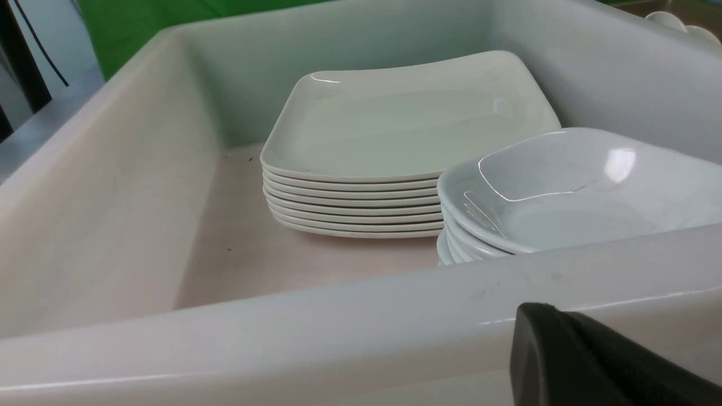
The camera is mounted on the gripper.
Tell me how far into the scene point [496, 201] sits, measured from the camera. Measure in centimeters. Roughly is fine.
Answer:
I'd say 27 cm.
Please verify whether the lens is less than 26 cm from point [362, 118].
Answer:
No.
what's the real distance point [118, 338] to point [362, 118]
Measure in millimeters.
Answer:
Around 346 mm.
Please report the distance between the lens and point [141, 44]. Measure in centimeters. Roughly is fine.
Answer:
It's 58 cm away.
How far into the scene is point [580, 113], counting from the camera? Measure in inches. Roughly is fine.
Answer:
16 in.
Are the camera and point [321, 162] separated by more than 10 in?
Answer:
Yes.
